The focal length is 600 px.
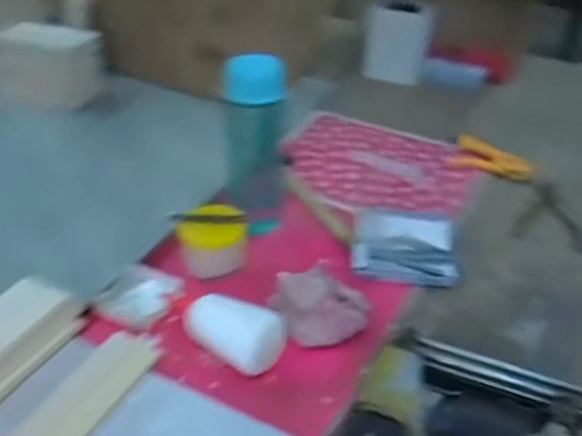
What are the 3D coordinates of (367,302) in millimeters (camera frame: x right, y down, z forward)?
(87, 96, 686)

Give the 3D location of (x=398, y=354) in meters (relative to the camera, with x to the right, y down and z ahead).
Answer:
(0.106, 0.135, 0.595)

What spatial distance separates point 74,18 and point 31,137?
0.992ft

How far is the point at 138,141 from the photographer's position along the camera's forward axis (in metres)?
0.96

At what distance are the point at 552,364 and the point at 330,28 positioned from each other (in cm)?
85.2

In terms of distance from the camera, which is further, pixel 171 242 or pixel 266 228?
pixel 266 228

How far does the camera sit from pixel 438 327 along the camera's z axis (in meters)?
0.67

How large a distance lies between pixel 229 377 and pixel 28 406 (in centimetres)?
18.7

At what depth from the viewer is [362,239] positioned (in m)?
0.80

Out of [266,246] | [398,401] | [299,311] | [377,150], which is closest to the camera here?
[398,401]

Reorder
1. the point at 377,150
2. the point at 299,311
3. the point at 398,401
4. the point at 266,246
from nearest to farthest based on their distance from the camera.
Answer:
the point at 398,401
the point at 299,311
the point at 266,246
the point at 377,150

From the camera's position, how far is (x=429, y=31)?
50.92 inches

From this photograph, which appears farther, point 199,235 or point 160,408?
point 199,235

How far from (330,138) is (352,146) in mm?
55

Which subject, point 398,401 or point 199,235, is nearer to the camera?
point 398,401

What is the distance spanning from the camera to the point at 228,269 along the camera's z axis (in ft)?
2.42

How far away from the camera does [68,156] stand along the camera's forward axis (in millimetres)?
939

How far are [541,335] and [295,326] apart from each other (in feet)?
0.93

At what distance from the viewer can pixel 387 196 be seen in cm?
92.6

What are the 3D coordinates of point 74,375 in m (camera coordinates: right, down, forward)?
(-0.196, 0.142, 0.543)

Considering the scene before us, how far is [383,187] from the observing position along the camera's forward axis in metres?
0.95

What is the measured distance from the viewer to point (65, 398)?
0.53 meters

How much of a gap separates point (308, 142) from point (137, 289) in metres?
0.47
